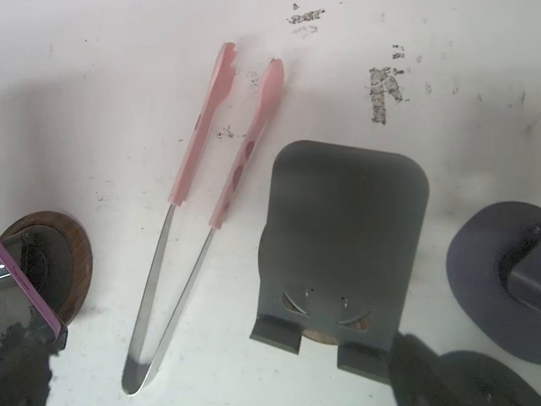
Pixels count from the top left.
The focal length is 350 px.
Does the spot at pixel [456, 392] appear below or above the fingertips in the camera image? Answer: below
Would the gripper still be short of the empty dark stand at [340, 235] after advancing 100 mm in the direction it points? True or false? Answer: false
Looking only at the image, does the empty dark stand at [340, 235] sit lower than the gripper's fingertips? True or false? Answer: false
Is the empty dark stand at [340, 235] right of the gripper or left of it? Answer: right
